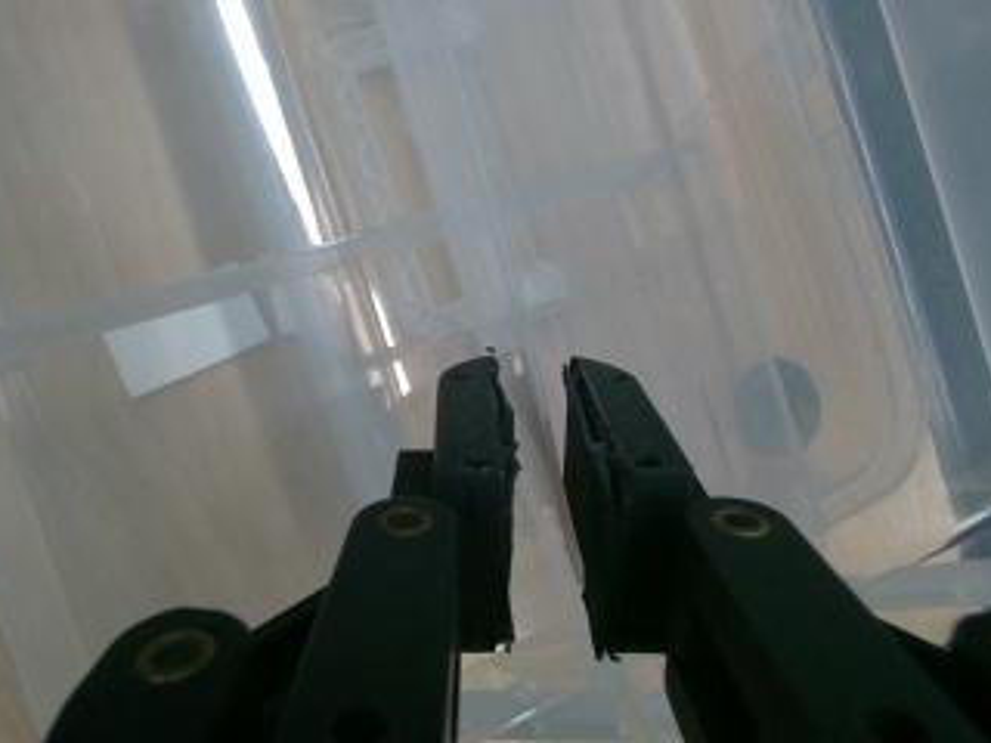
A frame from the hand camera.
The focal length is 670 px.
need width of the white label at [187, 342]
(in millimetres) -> Approx. 21 mm.
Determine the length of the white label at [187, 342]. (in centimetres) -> Approx. 5.2 cm.
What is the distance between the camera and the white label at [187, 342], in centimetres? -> Approx. 23.9 cm.
